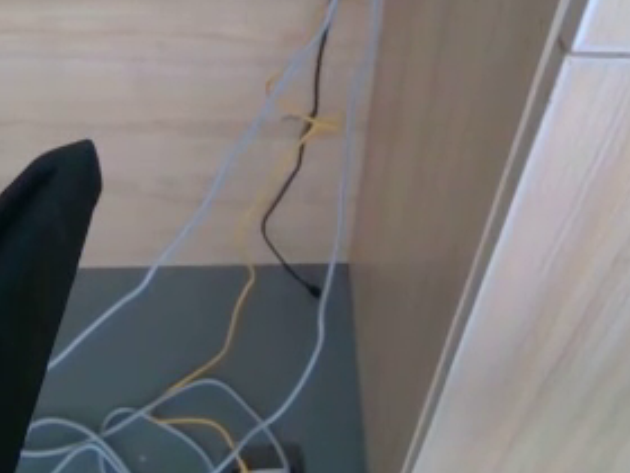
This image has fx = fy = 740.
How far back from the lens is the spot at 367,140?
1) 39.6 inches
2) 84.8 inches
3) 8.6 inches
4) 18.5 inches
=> 1) 39.6 inches
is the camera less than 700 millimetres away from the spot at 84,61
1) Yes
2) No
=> 2) No
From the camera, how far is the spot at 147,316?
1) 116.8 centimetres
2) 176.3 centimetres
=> 1) 116.8 centimetres
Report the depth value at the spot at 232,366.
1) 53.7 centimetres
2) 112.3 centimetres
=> 2) 112.3 centimetres
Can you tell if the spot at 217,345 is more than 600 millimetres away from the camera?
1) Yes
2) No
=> 1) Yes
